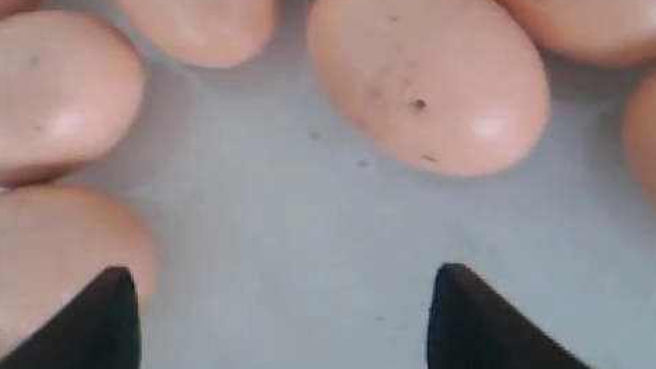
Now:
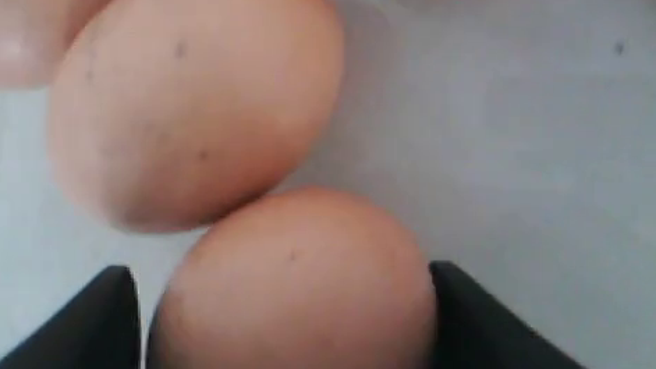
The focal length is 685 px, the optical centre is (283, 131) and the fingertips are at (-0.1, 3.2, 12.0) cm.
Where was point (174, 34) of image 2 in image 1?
[31, 51]
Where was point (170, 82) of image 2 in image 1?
[23, 80]
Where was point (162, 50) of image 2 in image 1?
[21, 59]
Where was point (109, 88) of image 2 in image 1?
out of view
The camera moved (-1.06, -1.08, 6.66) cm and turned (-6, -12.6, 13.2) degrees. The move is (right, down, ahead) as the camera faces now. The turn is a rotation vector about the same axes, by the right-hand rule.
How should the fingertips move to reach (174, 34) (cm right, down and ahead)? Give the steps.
Match in image 1: (31, 51)
Lens distortion: small
Corrected for the turn = (31, 51) rotated by (6, 12.6, -13.2) degrees = (169, 25)
Parallax in y = 25 - 34 = -9 px, too small to triangulate
Depth by eye: about 10.4 cm
Right of the camera = (x - centre x) * depth / focal length = (174 - 283) * 10.4 / 685 = -1.7 cm
Down from the camera = (y - centre y) * depth / focal length = (34 - 131) * 10.4 / 685 = -1.5 cm
From the fingertips = (right, down, depth) - fingertips = (-1.7, -1.5, 10.4) - (-0.1, 3.2, 12.0) = (-1.6, -4.7, -1.6) cm
Is that point where the fingertips would close? no
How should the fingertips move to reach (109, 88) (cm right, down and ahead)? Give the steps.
Match in image 1: out of view, so can't triangulate
Depth by eye: about 10.6 cm
Right of the camera = (x - centre x) * depth / focal length = (109 - 283) * 10.6 / 685 = -2.7 cm
Down from the camera = (y - centre y) * depth / focal length = (88 - 131) * 10.6 / 685 = -0.7 cm
From the fingertips = (right, down, depth) - fingertips = (-2.7, -0.7, 10.6) - (-0.1, 3.2, 12.0) = (-2.6, -3.9, -1.4) cm
Is that point where the fingertips would close? no
